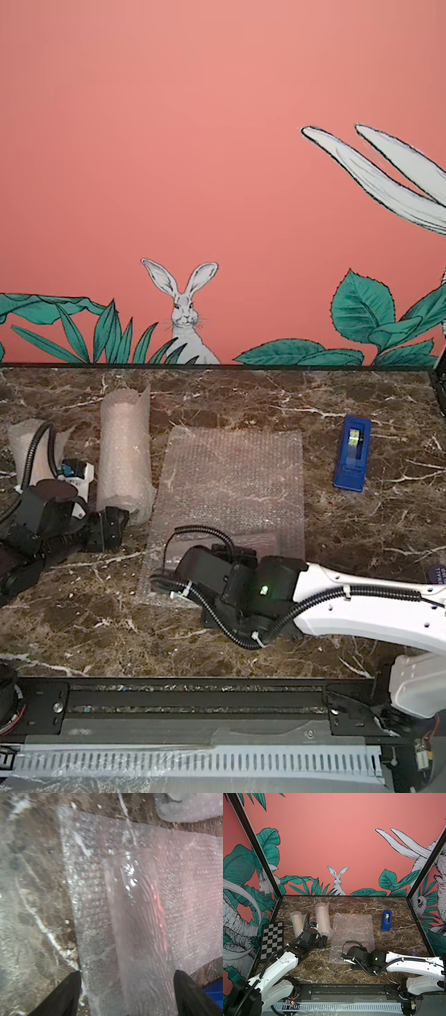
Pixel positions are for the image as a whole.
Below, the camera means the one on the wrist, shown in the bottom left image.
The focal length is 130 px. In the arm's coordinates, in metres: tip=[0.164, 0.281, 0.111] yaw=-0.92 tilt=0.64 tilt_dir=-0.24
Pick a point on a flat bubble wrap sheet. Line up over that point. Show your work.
Flat bubble wrap sheet: at (199, 889)
Where the gripper would land: (91, 938)
Offset right in the image ≈ 0.261 m
Offset up in the image ≈ 0.075 m
Image right, in the arm's axes = (cos(yaw), sin(yaw)) = (cos(-0.92), sin(-0.92)) = (0.606, -0.796)
Image up, in the arm's axes = (-sin(yaw), cos(yaw)) = (0.796, 0.606)
Move = offset right * image right + offset up * image up = 0.261 * (0.606, -0.796) + 0.075 * (0.796, 0.606) = (0.218, -0.162) m
Target = tip + move = (0.164, 0.281) + (0.218, -0.162) = (0.382, 0.119) m
Distance to move = sqrt(0.218^2 + (-0.162)^2) = 0.272 m
Already lined up (within 0.02 m)? 0.272 >= 0.02, so no
